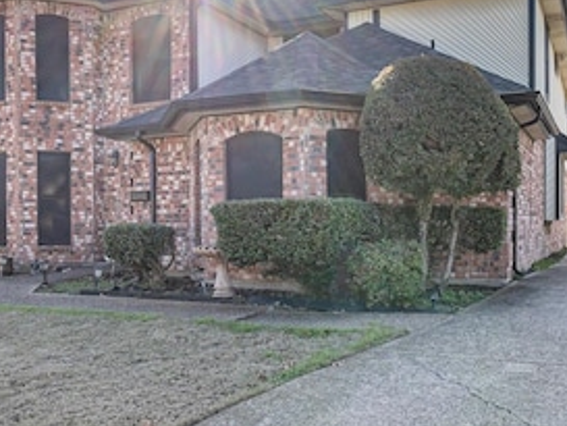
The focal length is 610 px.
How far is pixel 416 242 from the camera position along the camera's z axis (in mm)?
8766

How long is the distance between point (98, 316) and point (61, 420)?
4.10 m

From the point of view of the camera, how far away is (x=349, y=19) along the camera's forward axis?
559 inches

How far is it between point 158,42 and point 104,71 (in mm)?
1553

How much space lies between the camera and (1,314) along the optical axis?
837cm

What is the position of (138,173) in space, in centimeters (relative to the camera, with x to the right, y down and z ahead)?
(-327, -88, 1427)

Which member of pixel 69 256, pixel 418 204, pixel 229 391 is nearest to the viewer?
pixel 229 391

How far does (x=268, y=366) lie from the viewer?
202 inches

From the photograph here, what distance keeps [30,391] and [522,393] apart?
361cm

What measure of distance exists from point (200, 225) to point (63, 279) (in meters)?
3.42

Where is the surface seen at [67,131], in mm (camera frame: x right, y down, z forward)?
(-4979, -1866, 14721)

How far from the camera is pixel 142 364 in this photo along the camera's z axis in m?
5.40

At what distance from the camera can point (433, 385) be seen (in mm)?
4404

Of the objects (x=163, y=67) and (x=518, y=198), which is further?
(x=163, y=67)

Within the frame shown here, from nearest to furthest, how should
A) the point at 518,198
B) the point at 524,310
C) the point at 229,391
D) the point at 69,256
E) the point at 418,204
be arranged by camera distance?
the point at 229,391 → the point at 524,310 → the point at 418,204 → the point at 518,198 → the point at 69,256

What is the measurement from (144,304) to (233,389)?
488 centimetres

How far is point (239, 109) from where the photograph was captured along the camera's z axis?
9.90 m

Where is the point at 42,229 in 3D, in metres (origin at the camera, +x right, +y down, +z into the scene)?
(-5.49, 0.40, 14.51)

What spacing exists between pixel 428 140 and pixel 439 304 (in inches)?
88.6

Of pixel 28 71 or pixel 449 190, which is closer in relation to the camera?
pixel 449 190

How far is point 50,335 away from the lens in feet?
22.5

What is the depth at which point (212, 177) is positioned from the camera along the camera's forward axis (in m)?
10.3
